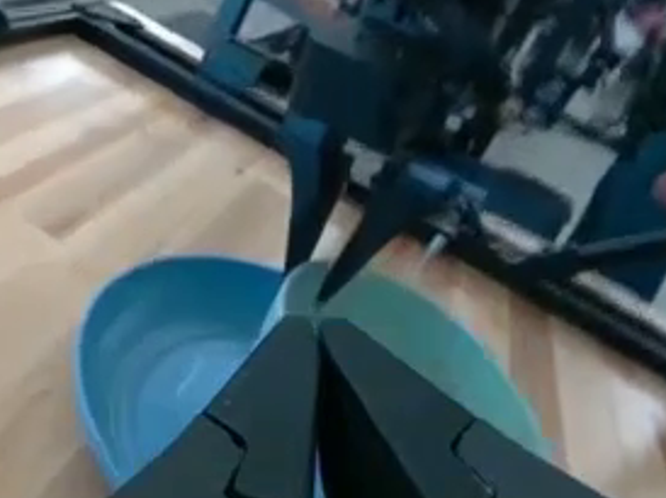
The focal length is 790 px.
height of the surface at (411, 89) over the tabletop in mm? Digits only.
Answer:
201
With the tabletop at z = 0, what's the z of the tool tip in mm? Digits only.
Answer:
207
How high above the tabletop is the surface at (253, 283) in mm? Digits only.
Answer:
26
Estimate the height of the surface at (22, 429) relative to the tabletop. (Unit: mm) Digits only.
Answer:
0
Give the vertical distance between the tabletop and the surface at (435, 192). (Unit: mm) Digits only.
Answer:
162
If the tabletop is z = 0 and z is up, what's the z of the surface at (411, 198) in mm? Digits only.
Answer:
153
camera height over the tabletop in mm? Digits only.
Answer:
264
